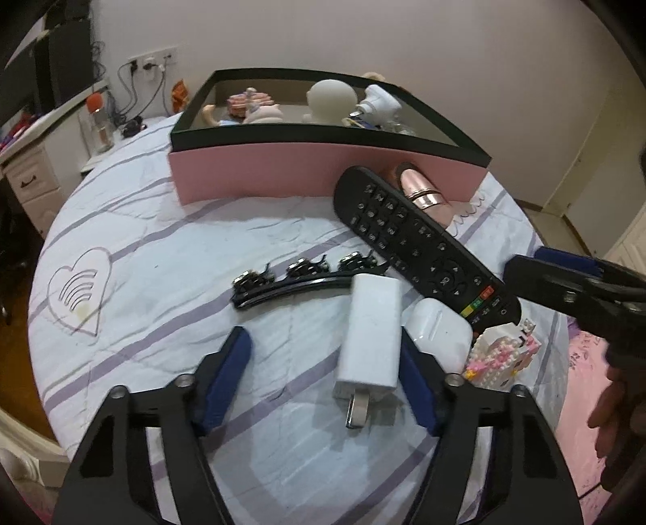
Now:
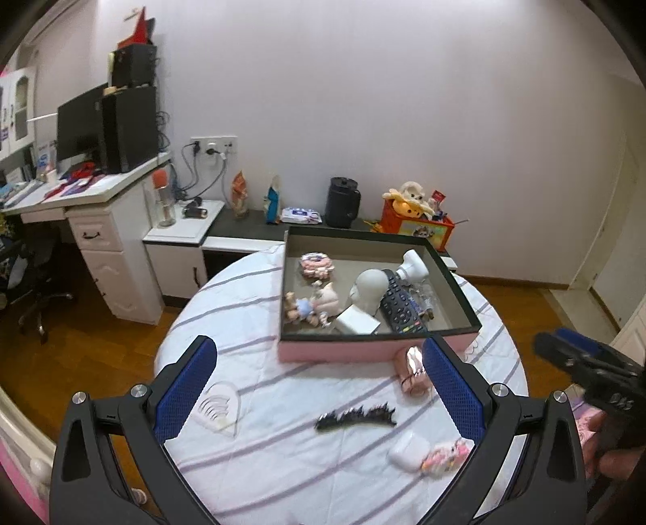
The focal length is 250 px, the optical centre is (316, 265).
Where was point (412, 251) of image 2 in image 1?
[376, 86]
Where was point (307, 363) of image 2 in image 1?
[225, 199]
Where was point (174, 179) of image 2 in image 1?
[112, 105]
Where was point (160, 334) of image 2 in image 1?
hidden
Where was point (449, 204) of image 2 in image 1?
hidden
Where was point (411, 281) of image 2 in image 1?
[379, 117]
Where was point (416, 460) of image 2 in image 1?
[453, 360]
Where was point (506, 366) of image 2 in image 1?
[523, 233]
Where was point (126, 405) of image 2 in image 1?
on the gripper
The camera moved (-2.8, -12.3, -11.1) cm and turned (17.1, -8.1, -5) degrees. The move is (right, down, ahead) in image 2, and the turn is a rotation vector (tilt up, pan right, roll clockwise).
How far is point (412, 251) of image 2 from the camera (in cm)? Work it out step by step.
Same point in image 1: (376, 86)
Lens distortion: too large to triangulate
Depth by eye ≈ 42.2 cm
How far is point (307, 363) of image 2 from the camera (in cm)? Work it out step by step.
Same point in image 1: (225, 199)
Lens distortion: too large to triangulate
Depth by eye ≈ 29.7 cm
